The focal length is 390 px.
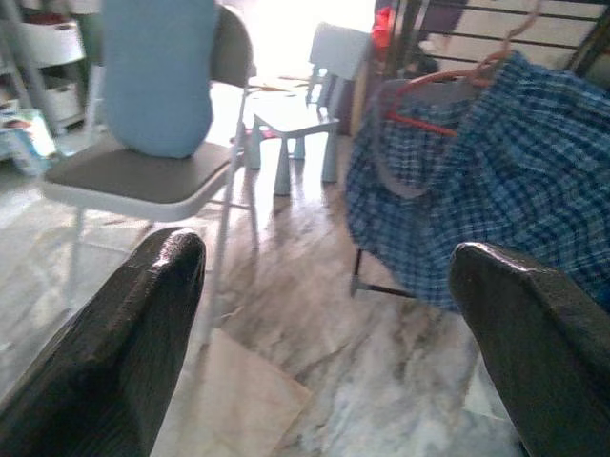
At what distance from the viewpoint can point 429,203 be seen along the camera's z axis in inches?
21.80

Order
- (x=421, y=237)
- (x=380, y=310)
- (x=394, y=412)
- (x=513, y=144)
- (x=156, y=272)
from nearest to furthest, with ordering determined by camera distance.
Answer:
(x=156, y=272)
(x=513, y=144)
(x=421, y=237)
(x=394, y=412)
(x=380, y=310)

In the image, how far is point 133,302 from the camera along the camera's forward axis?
2.57 inches

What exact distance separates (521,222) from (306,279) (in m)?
0.712

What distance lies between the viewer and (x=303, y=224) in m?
1.329

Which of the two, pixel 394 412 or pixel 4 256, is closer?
pixel 394 412

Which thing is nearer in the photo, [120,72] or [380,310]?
[120,72]

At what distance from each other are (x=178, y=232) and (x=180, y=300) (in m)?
0.019

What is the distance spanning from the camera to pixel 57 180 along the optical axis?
785 millimetres

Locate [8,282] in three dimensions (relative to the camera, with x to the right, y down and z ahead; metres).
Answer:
(-0.808, 0.147, 1.039)

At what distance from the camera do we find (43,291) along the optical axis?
1.019 m

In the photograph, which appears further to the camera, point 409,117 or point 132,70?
point 132,70

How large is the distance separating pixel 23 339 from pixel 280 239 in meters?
0.716

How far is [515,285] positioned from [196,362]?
36.27 inches

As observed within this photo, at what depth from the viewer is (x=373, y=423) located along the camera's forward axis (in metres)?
0.815

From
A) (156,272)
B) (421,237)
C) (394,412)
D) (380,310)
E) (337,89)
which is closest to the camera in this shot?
(156,272)

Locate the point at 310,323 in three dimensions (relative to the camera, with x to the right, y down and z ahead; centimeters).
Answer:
(0.7, 24.7, 100.0)

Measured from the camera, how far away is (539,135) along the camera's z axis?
0.437 metres

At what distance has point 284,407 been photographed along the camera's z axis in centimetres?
83.0

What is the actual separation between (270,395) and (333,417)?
14.4 centimetres

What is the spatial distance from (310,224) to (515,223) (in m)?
0.880

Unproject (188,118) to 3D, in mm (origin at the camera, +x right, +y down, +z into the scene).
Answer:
(-264, -243, 853)

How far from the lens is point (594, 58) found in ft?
3.419
